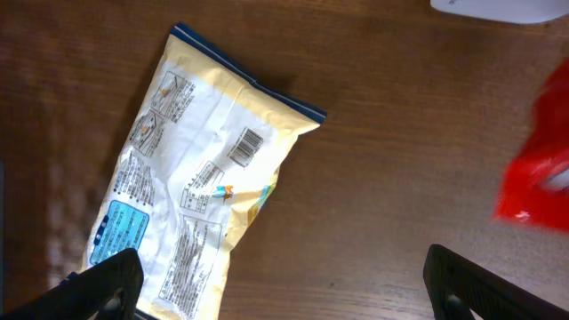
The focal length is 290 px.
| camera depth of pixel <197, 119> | 20.8cm |
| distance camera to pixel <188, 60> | 21.5cm |
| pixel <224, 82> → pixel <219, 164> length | 5.9cm |
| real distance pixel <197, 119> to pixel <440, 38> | 19.4cm |
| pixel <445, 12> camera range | 21.8cm |
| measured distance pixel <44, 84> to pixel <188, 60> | 13.7cm |
